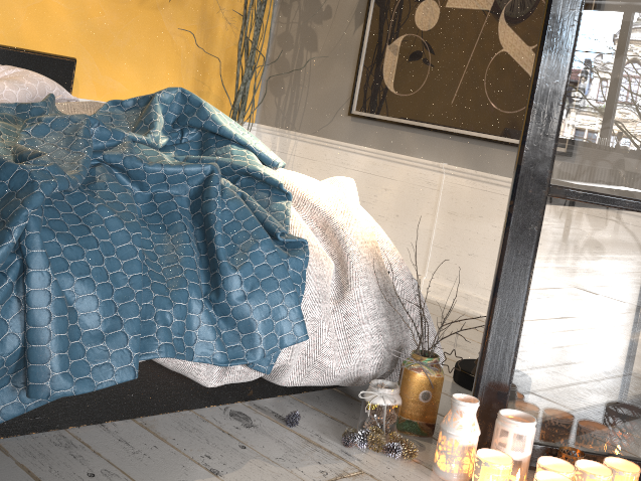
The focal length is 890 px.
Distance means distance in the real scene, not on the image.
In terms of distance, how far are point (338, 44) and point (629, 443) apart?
2804mm

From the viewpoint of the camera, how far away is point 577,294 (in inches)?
80.1

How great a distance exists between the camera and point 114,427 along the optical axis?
199 centimetres

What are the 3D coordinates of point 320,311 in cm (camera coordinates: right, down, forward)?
(0, 17, 214)

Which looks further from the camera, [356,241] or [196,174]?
[356,241]

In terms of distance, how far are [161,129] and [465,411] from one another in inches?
44.6

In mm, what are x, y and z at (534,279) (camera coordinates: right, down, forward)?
(493, 89, 2035)

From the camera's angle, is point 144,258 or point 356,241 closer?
point 144,258

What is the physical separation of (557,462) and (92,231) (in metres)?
1.10

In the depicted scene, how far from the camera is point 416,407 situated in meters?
2.20

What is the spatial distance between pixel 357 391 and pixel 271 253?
61cm

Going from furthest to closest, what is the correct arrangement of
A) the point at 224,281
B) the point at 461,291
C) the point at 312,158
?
the point at 312,158
the point at 461,291
the point at 224,281

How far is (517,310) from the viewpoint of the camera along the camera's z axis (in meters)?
2.03

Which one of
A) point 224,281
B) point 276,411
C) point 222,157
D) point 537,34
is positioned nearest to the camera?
point 224,281

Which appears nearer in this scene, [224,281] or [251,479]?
[251,479]

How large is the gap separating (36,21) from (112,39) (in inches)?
14.6

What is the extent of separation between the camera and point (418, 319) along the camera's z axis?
8.29 ft

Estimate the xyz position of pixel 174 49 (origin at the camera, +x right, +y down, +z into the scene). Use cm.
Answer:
(-72, -94, 438)

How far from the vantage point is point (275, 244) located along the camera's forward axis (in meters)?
2.13

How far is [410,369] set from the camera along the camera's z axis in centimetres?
220

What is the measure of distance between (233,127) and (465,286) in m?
1.63

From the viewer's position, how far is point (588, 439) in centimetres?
208

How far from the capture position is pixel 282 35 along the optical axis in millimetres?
4706
